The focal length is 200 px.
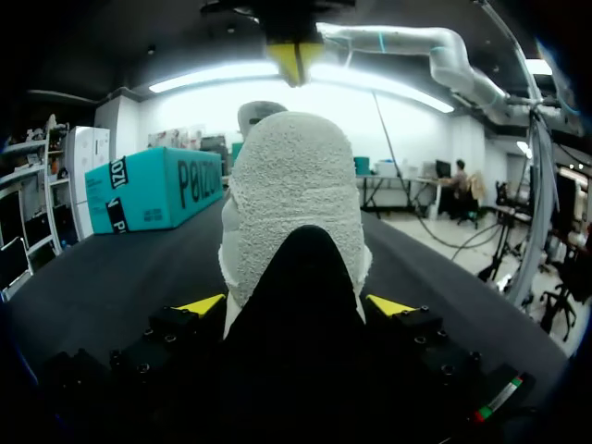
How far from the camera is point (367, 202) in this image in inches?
132.72

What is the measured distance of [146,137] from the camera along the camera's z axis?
2546 mm

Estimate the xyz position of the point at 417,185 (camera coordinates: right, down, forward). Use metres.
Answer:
(2.382, -0.819, 3.272)

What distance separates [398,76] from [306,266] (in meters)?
3.84

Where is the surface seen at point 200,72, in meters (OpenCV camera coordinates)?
(-1.441, -2.304, 1.961)

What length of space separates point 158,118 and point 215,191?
11.461ft

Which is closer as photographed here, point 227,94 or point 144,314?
point 144,314

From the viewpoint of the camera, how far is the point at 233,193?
0.308 ft

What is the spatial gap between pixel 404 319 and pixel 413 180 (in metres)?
3.55

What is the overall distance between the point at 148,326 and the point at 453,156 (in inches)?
208.79

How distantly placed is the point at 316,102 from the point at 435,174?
2.83m

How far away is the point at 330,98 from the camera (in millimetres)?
2809

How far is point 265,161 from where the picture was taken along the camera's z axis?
0.09m

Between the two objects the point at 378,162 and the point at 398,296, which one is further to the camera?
the point at 378,162

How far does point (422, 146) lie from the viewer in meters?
3.18

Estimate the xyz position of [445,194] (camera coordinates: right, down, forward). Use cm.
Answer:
(300.4, -65.3, 308.4)

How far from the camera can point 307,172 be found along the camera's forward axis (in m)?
0.09

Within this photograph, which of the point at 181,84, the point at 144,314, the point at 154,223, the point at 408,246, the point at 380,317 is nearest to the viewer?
the point at 380,317

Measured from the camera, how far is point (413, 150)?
318.2 cm

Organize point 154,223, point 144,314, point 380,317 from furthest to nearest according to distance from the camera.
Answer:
point 154,223, point 144,314, point 380,317

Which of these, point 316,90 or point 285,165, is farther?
point 316,90

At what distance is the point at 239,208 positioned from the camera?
3.64 inches

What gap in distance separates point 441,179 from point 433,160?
529 millimetres
